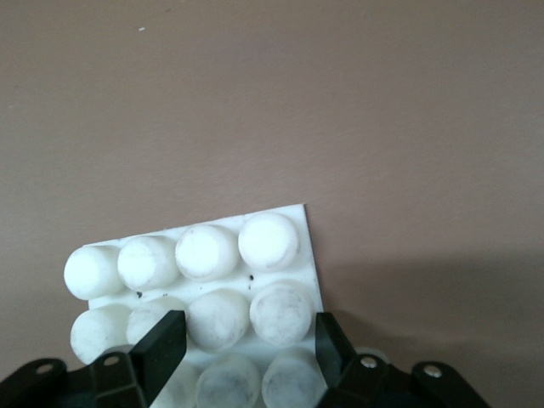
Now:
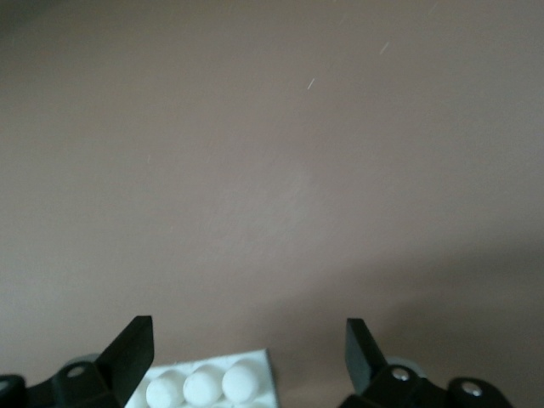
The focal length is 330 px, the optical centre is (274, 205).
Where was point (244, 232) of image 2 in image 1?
[31, 205]
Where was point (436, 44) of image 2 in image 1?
[295, 0]
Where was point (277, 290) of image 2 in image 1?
[51, 285]
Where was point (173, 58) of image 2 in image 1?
out of view
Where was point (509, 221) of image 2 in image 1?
[327, 252]
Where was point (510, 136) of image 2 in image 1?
[354, 138]
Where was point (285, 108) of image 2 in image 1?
[106, 56]
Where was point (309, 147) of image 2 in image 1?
[122, 111]
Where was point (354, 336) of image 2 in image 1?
on the gripper
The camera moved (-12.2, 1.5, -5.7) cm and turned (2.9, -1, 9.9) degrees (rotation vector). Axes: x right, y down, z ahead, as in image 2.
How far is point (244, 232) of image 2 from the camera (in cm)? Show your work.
Same point in image 1: (31, 205)
Lens distortion: small
Without the rotation = (31, 205) rotated by (-2.9, 1, -9.9) degrees = (44, 263)
Parallax in x = 44 - 244 = -200 px
Pixels from centre = 44 - 274 = -230 px
Depth = (focal length * move right - pixels from centre * move ahead) / parallax = (330 * (-12.2) - (-230) * (-5.7)) / (-200) = (-4026 - 1311) / (-200) = -5337 / (-200) = 26.7 cm
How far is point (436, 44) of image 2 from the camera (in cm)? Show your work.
Same point in image 1: (295, 0)
Lens distortion: small
Without the rotation = (295, 0) rotated by (-2.9, 1, -9.9) degrees = (267, 21)
Parallax in x = 267 - 436 = -169 px
Pixels from centre = 267 - 274 = -7 px
Depth = (focal length * move right - pixels from centre * move ahead) / parallax = (330 * (-12.2) - (-7) * (-5.7)) / (-169) = (-4026 - 39.9) / (-169) = -4065.9 / (-169) = 24.1 cm
